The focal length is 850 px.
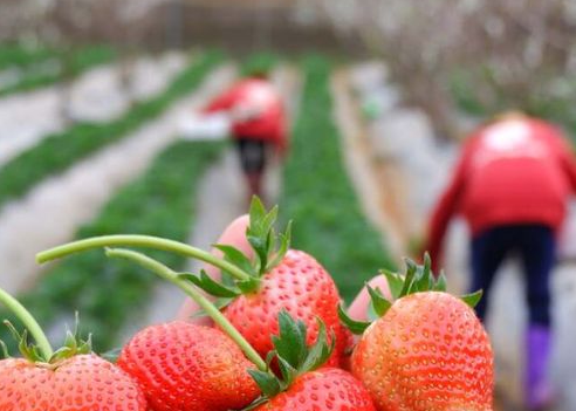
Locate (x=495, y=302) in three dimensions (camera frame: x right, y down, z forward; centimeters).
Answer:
(155, 73, 645)

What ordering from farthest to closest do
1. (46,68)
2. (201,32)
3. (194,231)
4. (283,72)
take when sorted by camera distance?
(201,32), (283,72), (46,68), (194,231)

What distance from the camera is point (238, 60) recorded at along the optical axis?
30.5 m

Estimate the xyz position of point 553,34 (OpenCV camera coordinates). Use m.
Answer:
(2.55, -1.64, 8.47)

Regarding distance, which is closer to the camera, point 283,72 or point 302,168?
point 302,168

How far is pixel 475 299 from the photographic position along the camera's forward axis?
1.63m

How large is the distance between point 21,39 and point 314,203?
18.2 metres

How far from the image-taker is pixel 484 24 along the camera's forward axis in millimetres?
10331

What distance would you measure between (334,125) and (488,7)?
495 cm

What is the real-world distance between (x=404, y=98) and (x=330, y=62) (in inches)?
528

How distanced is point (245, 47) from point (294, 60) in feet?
9.15

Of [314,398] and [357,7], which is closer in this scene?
[314,398]

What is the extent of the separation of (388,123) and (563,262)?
975 cm

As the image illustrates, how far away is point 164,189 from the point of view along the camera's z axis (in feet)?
29.6

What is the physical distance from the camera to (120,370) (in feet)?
4.76

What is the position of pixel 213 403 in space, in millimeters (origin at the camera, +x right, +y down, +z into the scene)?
(-134, 357, 1518)

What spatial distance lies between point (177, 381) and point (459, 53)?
1070 cm

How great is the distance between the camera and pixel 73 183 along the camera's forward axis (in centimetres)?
942

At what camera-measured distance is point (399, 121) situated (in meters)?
15.9

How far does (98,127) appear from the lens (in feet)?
40.9

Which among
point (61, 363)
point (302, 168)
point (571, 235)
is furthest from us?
point (302, 168)

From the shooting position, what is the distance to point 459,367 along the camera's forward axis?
153 cm
